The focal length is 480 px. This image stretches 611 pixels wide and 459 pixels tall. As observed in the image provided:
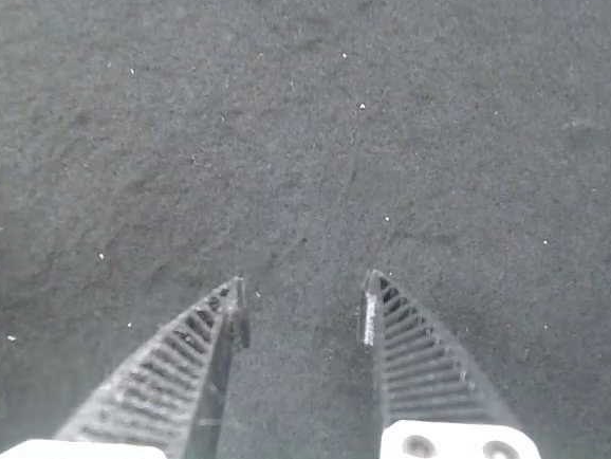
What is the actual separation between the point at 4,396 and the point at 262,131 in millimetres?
129

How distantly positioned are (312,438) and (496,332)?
0.237 feet

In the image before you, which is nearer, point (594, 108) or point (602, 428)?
point (602, 428)

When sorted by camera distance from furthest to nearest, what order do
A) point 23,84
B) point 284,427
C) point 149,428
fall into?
1. point 23,84
2. point 284,427
3. point 149,428

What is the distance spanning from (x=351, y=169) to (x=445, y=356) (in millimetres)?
94

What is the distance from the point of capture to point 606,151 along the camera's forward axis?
0.607 feet

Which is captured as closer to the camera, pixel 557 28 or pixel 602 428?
pixel 602 428

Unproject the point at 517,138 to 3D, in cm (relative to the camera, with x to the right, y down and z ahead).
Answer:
(8.0, -3.5, 18.5)

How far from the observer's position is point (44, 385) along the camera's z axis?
16.1 centimetres

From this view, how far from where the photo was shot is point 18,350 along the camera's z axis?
0.536 feet

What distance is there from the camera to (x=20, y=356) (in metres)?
0.163

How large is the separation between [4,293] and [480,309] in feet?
0.551

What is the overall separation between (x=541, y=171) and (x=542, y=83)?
3.7 cm

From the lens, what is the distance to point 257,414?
0.160 meters

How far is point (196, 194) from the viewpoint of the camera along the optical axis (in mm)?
178

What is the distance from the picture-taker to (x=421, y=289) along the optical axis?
0.562 ft

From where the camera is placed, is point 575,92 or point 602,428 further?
point 575,92

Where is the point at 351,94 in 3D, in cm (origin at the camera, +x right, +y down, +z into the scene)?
(1.8, -5.3, 18.8)

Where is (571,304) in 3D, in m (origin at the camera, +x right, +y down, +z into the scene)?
(0.093, 0.026, 0.171)

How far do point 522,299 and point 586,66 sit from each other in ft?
0.322

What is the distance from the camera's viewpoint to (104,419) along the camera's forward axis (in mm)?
83

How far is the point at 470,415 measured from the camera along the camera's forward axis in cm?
8.7

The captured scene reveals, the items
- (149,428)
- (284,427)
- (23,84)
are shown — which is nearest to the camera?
(149,428)
